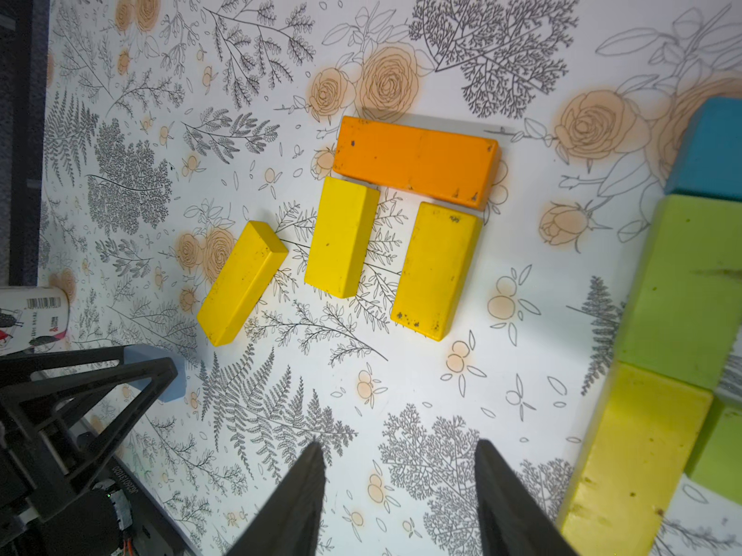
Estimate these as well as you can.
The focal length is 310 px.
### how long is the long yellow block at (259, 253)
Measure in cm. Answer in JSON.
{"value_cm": 9.2}

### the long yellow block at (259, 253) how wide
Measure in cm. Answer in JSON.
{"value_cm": 3.3}

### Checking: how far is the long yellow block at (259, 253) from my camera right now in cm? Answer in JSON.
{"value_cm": 20.3}

